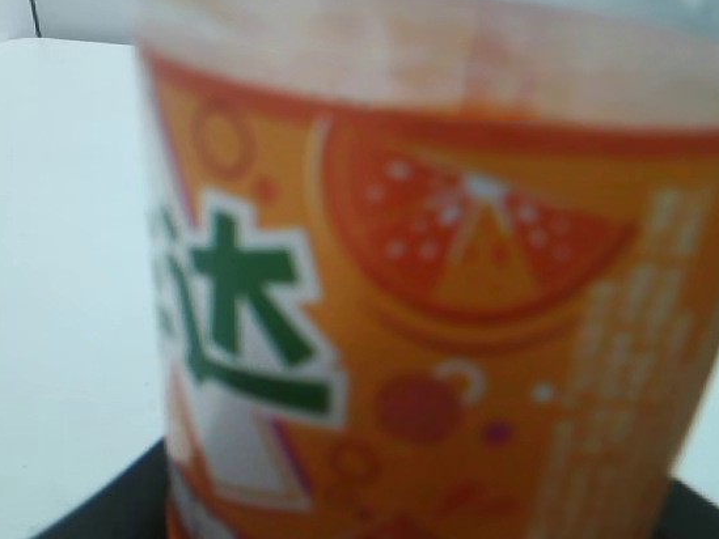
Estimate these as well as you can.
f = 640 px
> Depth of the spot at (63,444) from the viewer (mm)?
234 millimeters
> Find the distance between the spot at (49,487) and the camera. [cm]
21.9 centimeters
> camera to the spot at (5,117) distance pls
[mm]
480 millimeters
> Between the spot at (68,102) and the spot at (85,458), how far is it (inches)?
14.5 inches
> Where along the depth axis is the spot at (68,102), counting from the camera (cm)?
51.0 centimeters
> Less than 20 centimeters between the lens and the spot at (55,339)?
no
